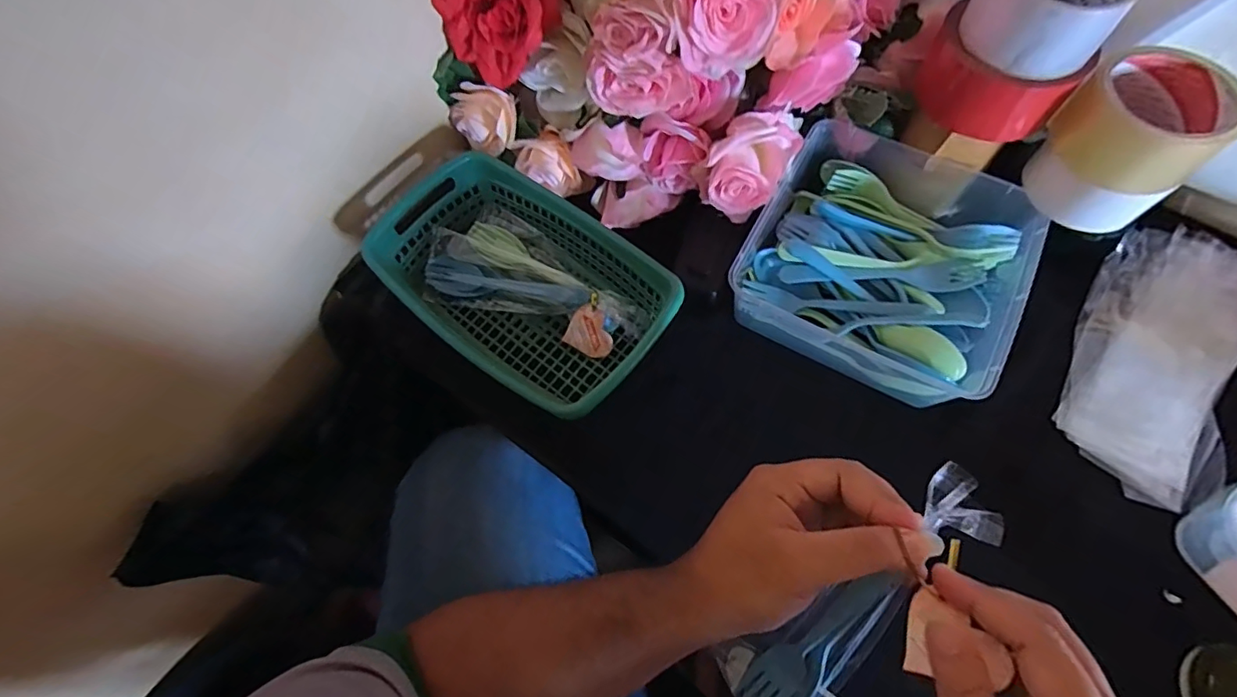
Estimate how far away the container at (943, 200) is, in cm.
45.0
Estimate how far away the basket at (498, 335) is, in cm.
44.7
